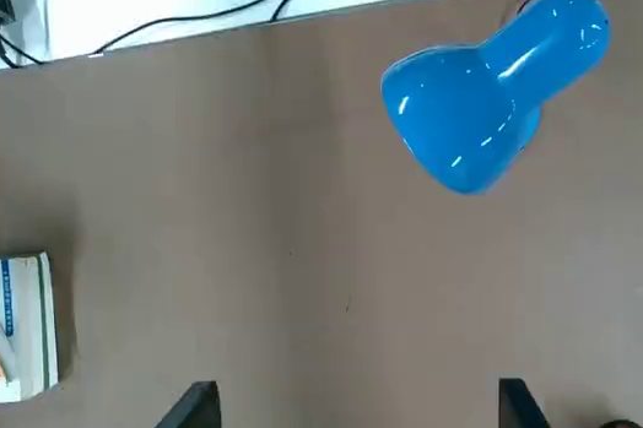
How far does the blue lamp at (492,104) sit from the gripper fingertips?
Approximately 19.7 centimeters
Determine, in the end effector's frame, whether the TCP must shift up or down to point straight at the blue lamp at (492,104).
Up
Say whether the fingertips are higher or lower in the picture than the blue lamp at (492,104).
Lower
